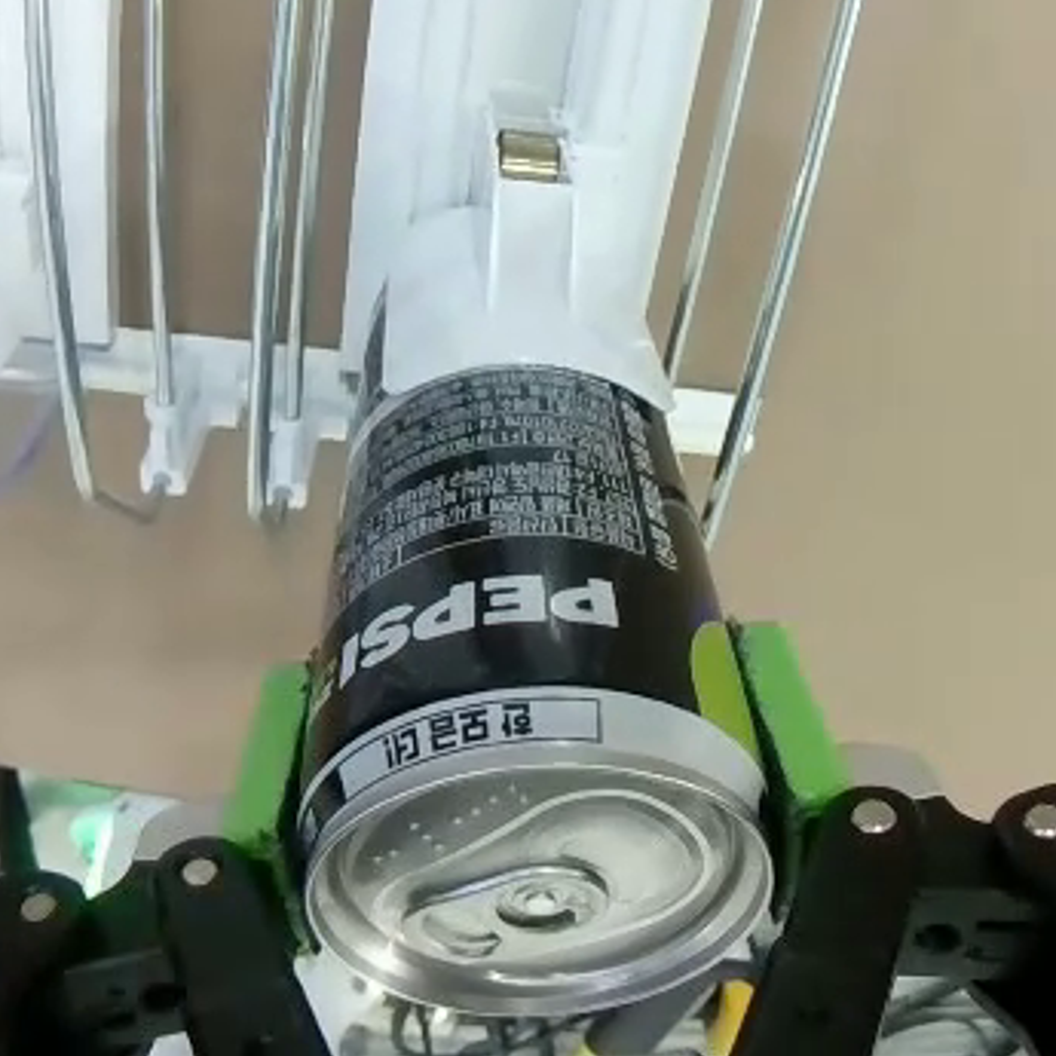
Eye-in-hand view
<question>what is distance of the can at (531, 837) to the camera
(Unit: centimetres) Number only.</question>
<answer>10.8</answer>
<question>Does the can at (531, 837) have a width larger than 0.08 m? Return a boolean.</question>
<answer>false</answer>
